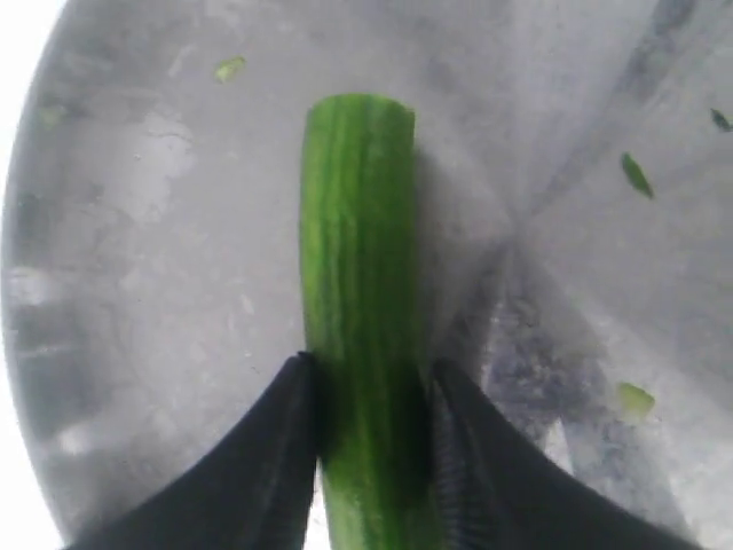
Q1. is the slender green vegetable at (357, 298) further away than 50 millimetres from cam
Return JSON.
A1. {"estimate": true}

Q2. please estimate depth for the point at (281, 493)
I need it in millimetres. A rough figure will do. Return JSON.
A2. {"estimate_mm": 78}

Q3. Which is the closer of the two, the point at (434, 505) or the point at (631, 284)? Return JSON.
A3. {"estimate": "point at (434, 505)"}

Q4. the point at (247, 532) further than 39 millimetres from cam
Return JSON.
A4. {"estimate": true}

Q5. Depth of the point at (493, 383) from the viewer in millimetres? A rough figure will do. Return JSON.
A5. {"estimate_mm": 134}

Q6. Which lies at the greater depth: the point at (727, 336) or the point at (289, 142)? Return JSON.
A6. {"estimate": "point at (289, 142)"}

